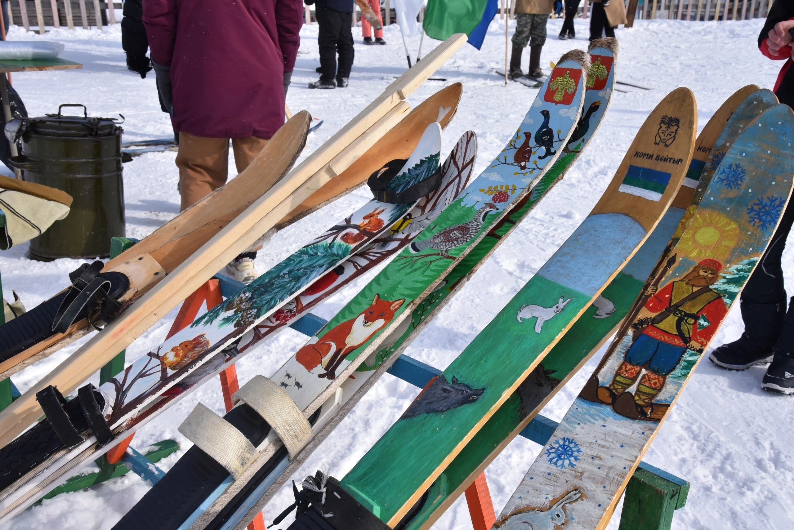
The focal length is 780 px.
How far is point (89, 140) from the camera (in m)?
3.067
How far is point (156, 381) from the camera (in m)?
1.645
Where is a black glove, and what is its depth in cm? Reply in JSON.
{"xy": [163, 86], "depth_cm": 306.5}
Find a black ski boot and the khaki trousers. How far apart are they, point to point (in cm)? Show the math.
Black ski boot: pixel (752, 337), depth ≈ 257.8 cm
Khaki trousers: pixel (210, 163), depth ≈ 304.8 cm
Offset across the image ≈ 200.4 cm
Depth offset = 304.8 - 257.8 = 47.0 cm
Total distance = √(offset across the image² + depth offset²) = √(200.4² + 47.0²) = 205.8 cm
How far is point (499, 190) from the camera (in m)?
1.879
